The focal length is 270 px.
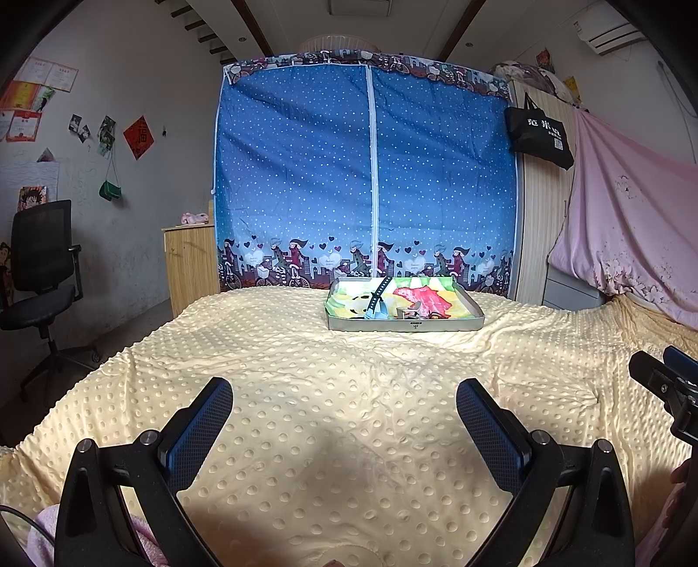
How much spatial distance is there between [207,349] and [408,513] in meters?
0.40

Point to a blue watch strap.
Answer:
[376,299]

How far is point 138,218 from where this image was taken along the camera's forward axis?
1788mm

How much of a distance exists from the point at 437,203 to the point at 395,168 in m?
0.25

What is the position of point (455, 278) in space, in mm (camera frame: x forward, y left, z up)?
(1187, -519, 123)

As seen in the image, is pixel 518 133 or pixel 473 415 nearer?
pixel 473 415

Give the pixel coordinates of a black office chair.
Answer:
(42,271)

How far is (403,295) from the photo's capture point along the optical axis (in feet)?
2.42

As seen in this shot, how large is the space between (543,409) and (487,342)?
21.5 centimetres

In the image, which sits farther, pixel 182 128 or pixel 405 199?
pixel 182 128

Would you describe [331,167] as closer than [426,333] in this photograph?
No

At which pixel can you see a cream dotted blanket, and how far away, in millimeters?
(305,392), 346 millimeters

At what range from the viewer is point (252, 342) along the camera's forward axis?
18.89 inches

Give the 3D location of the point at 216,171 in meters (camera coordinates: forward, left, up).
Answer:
(1.124, 0.650, 0.671)

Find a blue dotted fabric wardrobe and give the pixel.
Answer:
(366, 174)

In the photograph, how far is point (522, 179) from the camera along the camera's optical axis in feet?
3.67

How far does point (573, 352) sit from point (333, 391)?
508 millimetres

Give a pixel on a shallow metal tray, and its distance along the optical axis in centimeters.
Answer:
(405,324), 54.5 centimeters

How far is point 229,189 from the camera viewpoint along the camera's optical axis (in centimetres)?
114.4

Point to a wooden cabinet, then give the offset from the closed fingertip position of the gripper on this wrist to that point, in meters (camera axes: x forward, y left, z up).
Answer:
[189, 261], offset (1.296, 0.944, 0.294)

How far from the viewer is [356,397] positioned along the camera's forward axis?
344 mm

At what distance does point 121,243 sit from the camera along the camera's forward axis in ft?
5.31

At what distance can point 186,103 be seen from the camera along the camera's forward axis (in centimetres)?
195.6
